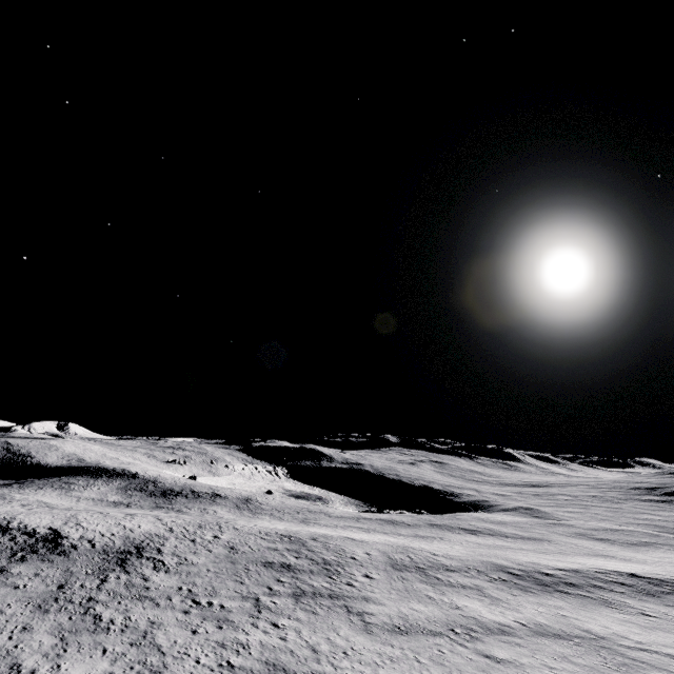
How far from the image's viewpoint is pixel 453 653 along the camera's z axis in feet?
62.3

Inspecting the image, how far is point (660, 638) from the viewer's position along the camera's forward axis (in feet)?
73.8

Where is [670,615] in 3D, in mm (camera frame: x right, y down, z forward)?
(26597, 22227, 26891)

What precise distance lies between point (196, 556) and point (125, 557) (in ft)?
20.9

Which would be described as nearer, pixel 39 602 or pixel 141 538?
pixel 39 602

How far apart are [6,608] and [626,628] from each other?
42.3 m

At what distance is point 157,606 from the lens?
23.6 metres

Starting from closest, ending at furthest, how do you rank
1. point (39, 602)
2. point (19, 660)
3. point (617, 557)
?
point (19, 660)
point (39, 602)
point (617, 557)

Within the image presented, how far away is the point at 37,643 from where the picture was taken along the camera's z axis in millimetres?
18359

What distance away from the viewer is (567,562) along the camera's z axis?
41812 millimetres

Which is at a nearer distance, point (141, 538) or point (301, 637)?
point (301, 637)

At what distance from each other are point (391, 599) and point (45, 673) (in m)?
22.0

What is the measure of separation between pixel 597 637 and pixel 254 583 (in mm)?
25071

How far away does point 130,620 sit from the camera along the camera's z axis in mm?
21406

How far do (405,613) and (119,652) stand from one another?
18235 mm

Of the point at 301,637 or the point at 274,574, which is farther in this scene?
the point at 274,574

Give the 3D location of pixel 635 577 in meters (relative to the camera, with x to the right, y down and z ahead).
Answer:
(31.84, 25.66, 35.94)

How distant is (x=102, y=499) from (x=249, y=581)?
7057cm

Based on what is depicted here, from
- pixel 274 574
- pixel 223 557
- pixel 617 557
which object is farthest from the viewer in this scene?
pixel 617 557

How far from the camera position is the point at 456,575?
34156 mm

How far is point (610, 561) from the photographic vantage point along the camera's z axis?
4641 centimetres

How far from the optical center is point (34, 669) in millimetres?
16281

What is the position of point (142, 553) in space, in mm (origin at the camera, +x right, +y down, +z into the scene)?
(-19369, 21573, 33594)
